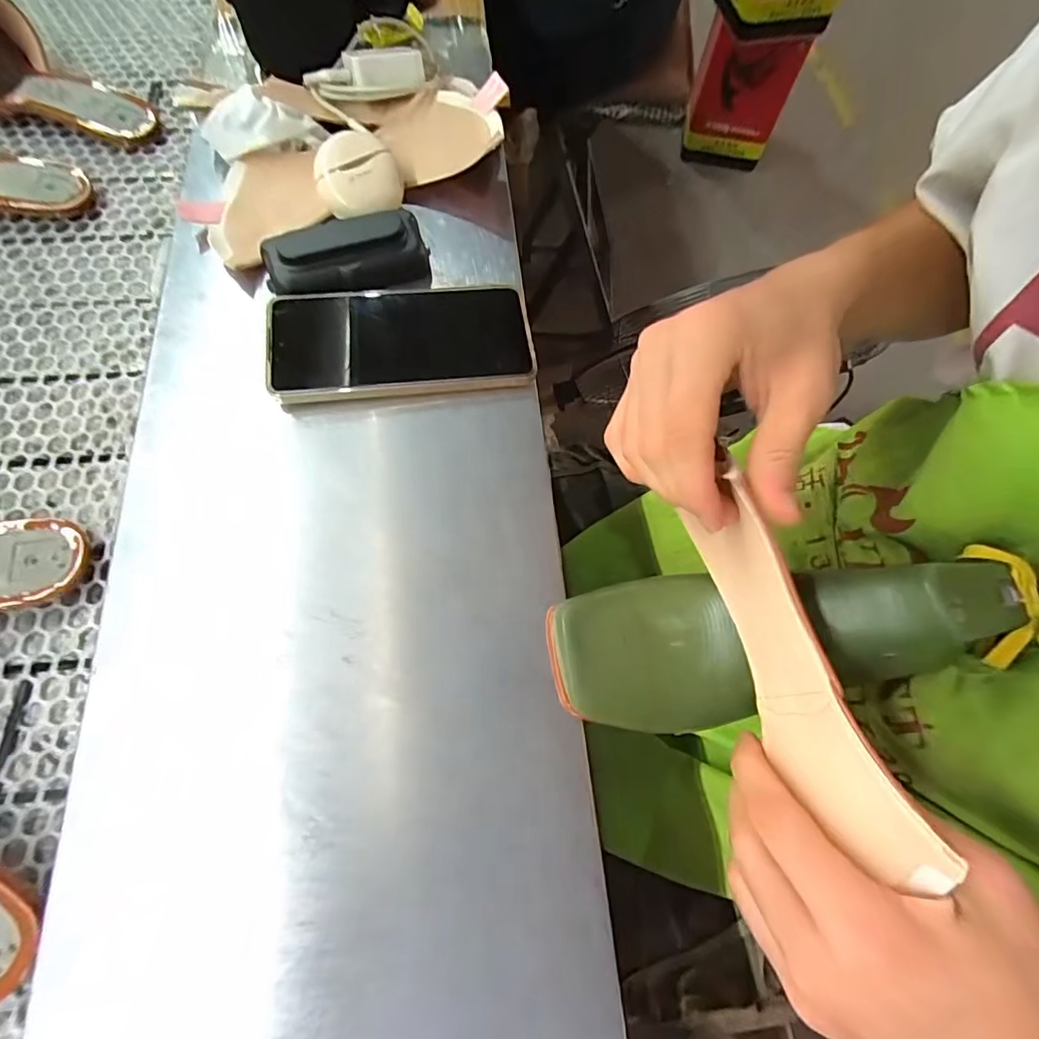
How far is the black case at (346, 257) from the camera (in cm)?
34.0
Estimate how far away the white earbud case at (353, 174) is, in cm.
35.3
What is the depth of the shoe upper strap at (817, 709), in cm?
21.1
